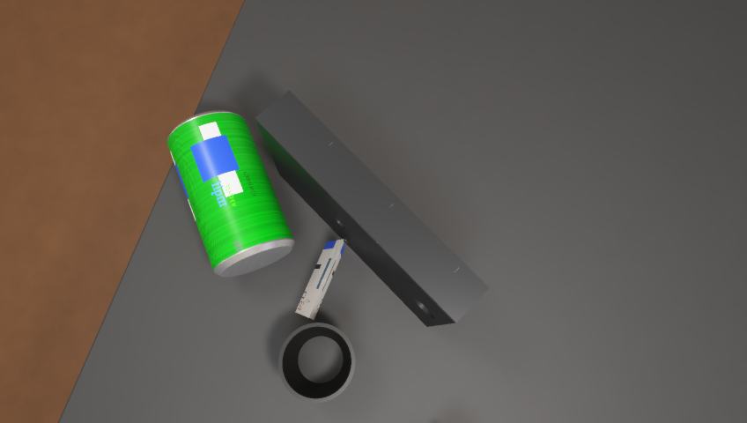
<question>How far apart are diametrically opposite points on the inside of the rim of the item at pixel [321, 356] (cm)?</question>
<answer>5.0 centimetres</answer>
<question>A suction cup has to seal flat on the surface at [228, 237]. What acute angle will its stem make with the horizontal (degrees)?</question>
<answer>74°</answer>
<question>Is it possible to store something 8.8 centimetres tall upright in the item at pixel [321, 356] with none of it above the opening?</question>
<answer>No</answer>
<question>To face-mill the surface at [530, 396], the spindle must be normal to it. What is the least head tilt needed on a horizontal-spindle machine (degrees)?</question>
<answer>90°</answer>
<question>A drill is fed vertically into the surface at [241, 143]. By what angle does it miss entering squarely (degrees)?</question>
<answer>49°</answer>
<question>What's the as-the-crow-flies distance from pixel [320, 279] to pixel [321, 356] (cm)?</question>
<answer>6.6 centimetres</answer>
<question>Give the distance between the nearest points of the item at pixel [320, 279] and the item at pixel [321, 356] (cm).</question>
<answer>0.4 centimetres</answer>
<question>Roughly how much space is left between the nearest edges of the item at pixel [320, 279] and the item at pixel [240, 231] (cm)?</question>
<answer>2.7 centimetres</answer>
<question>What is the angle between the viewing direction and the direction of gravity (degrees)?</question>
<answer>15°</answer>
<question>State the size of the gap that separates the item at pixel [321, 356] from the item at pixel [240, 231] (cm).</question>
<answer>6.1 centimetres</answer>
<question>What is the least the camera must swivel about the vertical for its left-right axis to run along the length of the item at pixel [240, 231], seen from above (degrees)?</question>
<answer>66°</answer>
